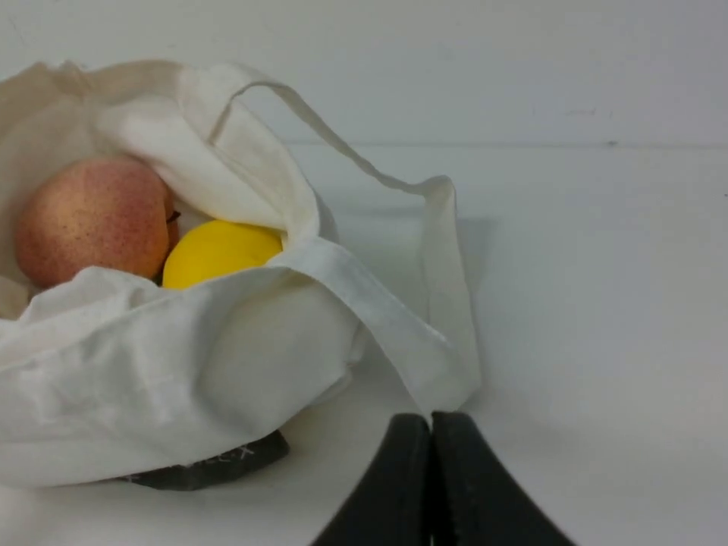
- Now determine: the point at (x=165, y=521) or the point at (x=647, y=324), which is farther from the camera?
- the point at (x=647, y=324)
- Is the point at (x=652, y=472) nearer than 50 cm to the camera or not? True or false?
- true
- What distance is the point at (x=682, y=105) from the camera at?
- approximately 51.9 cm
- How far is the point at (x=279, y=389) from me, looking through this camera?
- approximately 25.4 cm
